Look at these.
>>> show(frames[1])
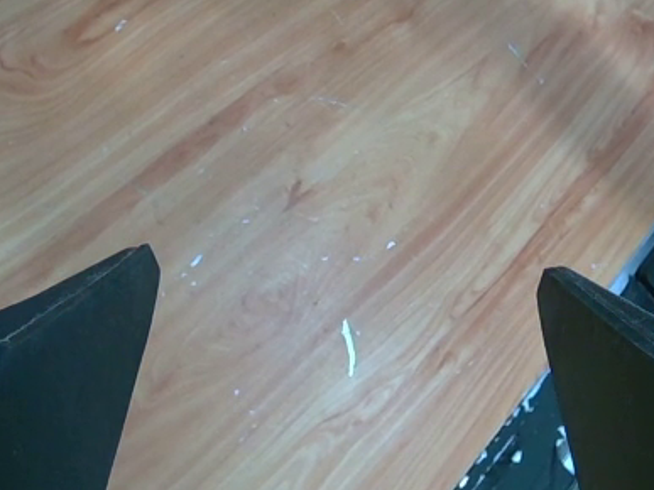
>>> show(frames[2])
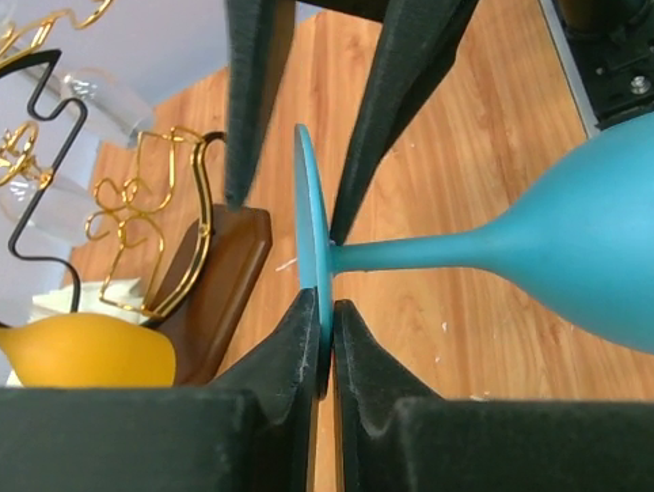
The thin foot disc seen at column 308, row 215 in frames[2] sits 13.7 cm from the camera.
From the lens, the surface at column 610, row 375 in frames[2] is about 33.4 cm away.
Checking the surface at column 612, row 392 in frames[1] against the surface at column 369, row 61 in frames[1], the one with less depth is the surface at column 612, row 392 in frames[1].
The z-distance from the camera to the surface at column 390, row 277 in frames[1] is 42.9 cm.
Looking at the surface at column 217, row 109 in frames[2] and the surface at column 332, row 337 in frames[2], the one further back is the surface at column 217, row 109 in frames[2].
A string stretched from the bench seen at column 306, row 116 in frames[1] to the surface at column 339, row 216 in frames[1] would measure 7.0 cm.
